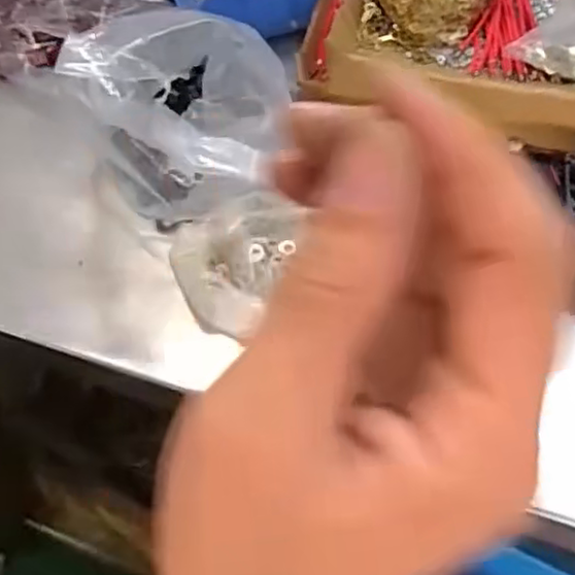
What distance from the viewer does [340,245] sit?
0.12 metres

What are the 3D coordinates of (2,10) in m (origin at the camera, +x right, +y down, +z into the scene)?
(-0.260, -0.252, 0.595)

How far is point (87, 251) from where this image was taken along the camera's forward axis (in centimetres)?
47.3

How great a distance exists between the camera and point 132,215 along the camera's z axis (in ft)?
1.59

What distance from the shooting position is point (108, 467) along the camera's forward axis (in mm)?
934

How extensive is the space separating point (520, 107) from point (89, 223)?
31.7cm

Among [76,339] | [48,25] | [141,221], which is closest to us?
[76,339]

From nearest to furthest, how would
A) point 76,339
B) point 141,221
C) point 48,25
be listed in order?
point 76,339 → point 141,221 → point 48,25

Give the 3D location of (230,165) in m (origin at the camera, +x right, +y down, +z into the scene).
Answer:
(-0.034, -0.074, 0.403)

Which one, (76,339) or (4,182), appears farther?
(4,182)

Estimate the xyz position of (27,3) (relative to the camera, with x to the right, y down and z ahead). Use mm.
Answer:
(-237, -257, 592)

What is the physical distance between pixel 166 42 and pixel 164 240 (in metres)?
0.15

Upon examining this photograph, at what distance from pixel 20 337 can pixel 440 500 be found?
0.37m

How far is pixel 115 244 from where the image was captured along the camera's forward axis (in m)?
0.47

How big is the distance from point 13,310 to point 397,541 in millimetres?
374

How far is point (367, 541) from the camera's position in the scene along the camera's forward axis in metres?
0.13

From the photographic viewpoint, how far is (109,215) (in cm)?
48.9

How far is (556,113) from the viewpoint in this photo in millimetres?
462

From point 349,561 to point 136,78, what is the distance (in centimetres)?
29.7

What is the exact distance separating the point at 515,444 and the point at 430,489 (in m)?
0.02

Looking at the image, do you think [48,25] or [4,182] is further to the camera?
[48,25]

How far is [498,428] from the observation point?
120 mm
